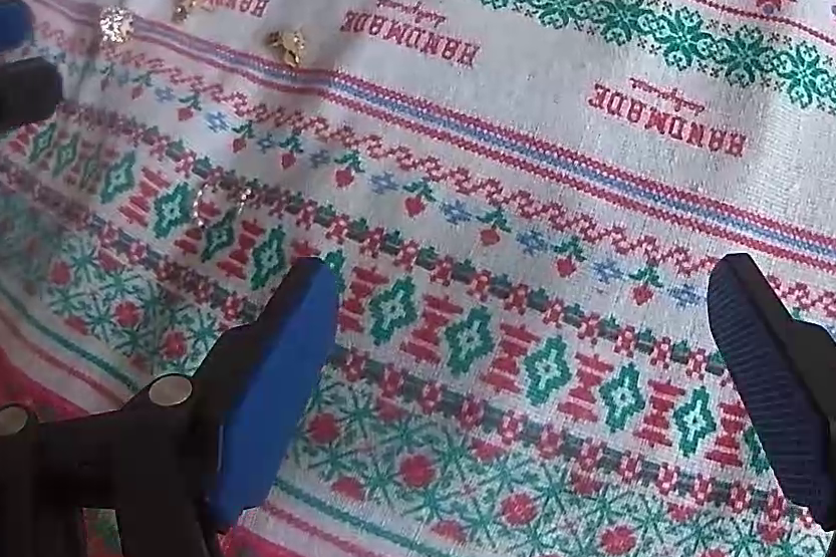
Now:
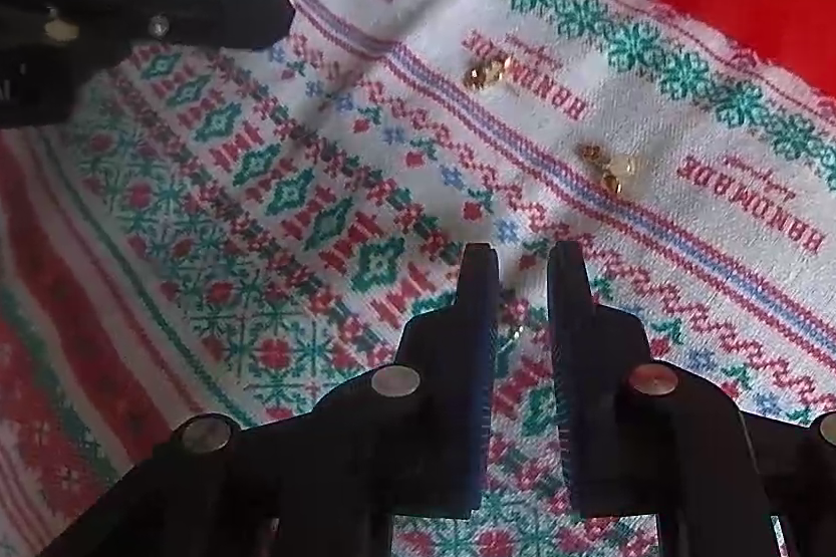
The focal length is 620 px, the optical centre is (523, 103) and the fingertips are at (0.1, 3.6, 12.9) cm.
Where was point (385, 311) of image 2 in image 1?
[132, 214]
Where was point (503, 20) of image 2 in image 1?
out of view
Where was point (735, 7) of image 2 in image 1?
out of view
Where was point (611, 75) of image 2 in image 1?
out of view
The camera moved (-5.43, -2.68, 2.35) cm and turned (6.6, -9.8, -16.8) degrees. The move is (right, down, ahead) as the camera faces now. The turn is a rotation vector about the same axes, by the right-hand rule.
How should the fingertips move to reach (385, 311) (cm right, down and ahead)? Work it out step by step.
Match in image 1: (132, 214)
Lens distortion: too large to triangulate
Estimated depth ≈ 13.1 cm
Right of the camera ≈ -3.1 cm
Down from the camera ≈ 4.7 cm
Offset = (right, down, depth) − fingertips = (-3.1, 4.7, 13.1) − (0.1, 3.6, 12.9) = (-3.2, 1.1, 0.2) cm
Between the fingers? maybe
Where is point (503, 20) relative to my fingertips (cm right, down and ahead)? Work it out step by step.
Match in image 1: out of view, so can't triangulate
Estimated depth ≈ 17.9 cm
Right of the camera = (x − centre x) × depth ÷ focal length = (503 − 523) × 17.9 ÷ 620 = -0.6 cm
Down from the camera = (y − centre y) × depth ÷ focal length = (20 − 103) × 17.9 ÷ 620 = -2.4 cm
Offset = (right, down, depth) − fingertips = (-0.6, -2.4, 17.9) − (0.1, 3.6, 12.9) = (-0.7, -6.0, 5.0) cm
Between the fingers? no
